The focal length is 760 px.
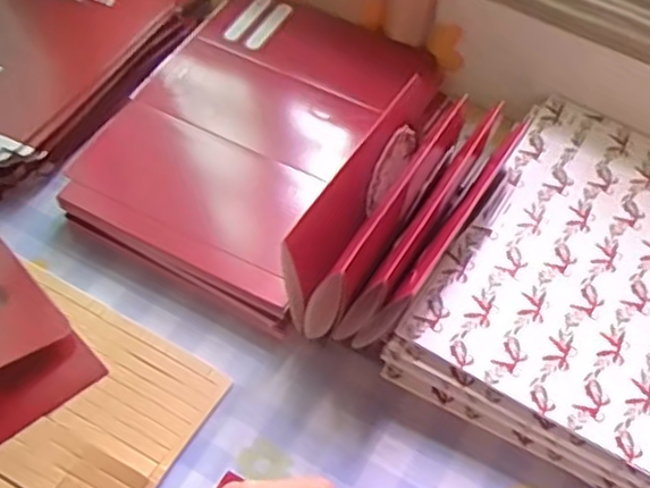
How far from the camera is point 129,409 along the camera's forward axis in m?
0.434

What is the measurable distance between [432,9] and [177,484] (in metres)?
0.414

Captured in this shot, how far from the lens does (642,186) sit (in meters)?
0.556

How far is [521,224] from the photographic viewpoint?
0.515 metres

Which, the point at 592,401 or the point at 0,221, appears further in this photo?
the point at 0,221

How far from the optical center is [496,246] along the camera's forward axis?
1.637 feet

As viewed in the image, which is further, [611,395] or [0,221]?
[0,221]

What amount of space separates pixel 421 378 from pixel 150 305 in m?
0.180

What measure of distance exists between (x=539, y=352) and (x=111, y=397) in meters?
0.256

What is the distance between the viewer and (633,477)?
424 mm

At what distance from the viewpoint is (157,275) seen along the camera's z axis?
19.97 inches

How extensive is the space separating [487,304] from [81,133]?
311 millimetres

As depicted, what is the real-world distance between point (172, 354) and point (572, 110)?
35.1 centimetres

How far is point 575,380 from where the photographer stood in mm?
447

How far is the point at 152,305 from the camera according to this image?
49.0cm

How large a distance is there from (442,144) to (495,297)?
0.104m

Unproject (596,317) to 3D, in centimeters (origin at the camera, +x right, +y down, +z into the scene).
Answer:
(16.7, 4.7, 47.8)

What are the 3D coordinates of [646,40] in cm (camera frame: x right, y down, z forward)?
(21.9, -13.6, 55.2)

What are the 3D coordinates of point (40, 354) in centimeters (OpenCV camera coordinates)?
(-16.9, 6.6, 43.9)

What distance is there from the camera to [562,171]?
55.5 centimetres
